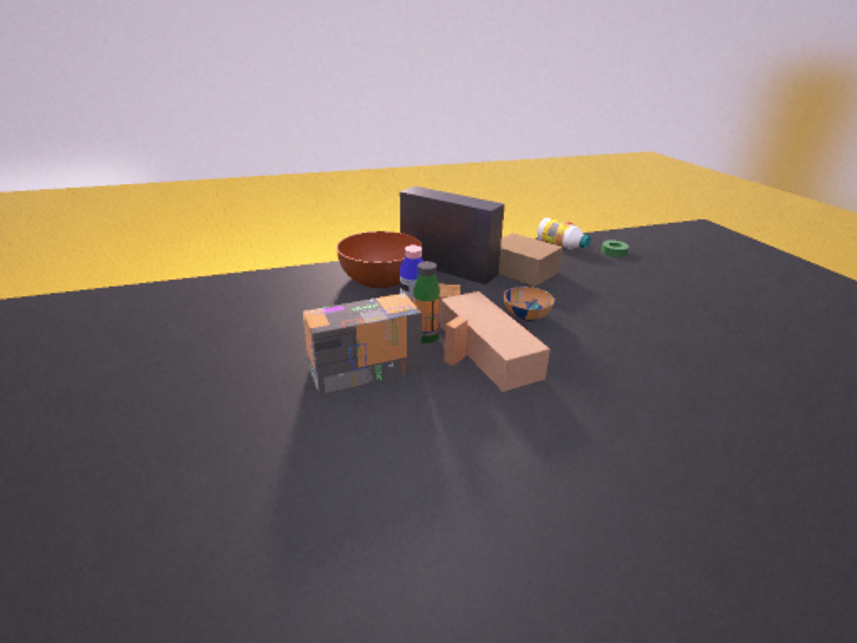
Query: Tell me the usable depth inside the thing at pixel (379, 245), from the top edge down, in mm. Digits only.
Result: 72
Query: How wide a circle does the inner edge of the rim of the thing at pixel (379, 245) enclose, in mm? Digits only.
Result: 170
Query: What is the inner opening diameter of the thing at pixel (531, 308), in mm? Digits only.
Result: 90
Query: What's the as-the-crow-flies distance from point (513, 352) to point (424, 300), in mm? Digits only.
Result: 173
